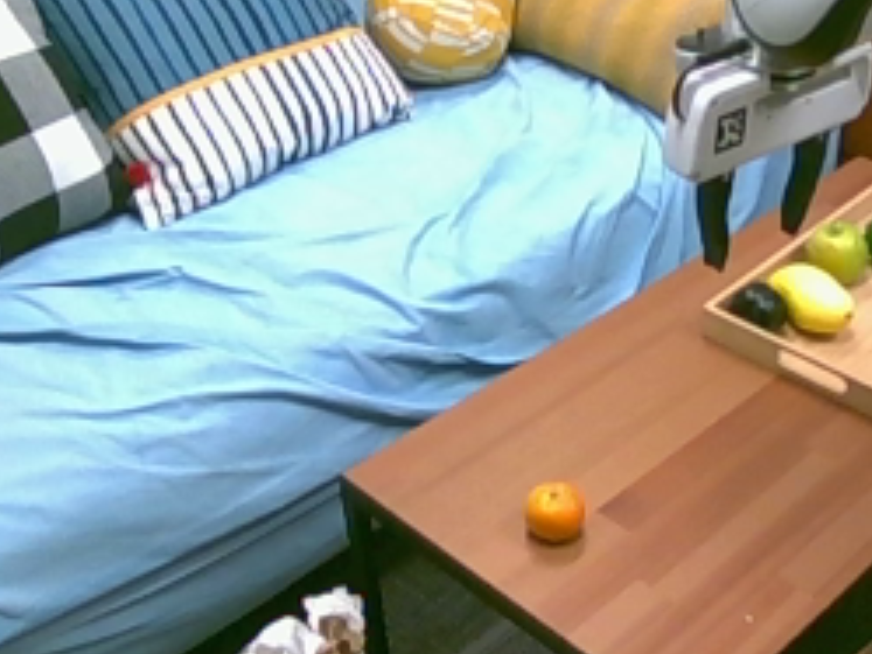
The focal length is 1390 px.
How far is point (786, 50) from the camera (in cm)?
88.0
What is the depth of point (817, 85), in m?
1.078
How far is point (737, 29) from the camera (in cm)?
101.1
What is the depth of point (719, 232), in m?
1.092
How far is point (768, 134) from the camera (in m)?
1.060
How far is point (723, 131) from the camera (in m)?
1.022
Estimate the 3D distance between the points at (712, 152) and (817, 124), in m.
0.117
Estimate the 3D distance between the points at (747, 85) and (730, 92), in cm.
1.8
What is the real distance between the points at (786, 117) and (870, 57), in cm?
9.0
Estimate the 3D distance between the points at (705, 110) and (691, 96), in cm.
1.4
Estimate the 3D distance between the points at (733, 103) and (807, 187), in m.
0.148
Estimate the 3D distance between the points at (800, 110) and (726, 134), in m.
0.080
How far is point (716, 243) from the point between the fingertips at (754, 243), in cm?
5.5
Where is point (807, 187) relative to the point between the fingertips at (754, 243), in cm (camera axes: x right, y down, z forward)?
4.2, -4.6, -0.7
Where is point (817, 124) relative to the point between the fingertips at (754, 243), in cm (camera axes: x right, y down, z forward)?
4.5, -9.1, -5.0
